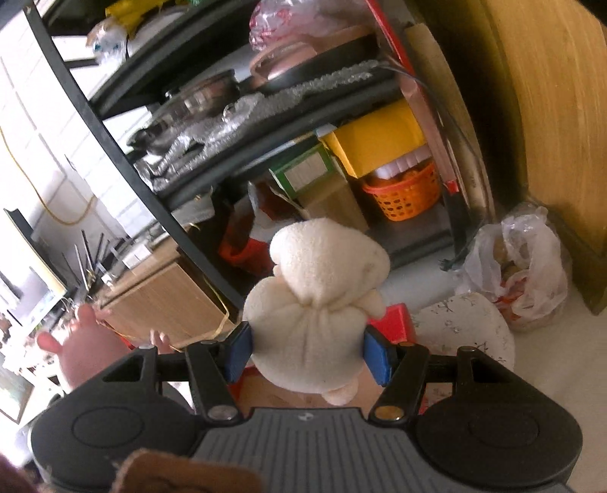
The picture puts pixel <442, 89> at a depth of 37.6 centimeters.
Seen from the camera, pixel <184, 132> lies at a depth of 41.2 centimeters.
Relative to the camera, pixel <151, 209> sits at a depth of 49.4 centimeters.
The direct distance between pixel <413, 105> and pixel <151, 209> works out to 51.3 centimeters.
Pixel <370, 64> has a depth from the camera of 36.0 centimeters.
In camera coordinates, pixel <413, 105> has a depth of 38.0 centimeters.
From where the picture was taken, pixel <136, 87> is about 41.4 centimeters away.
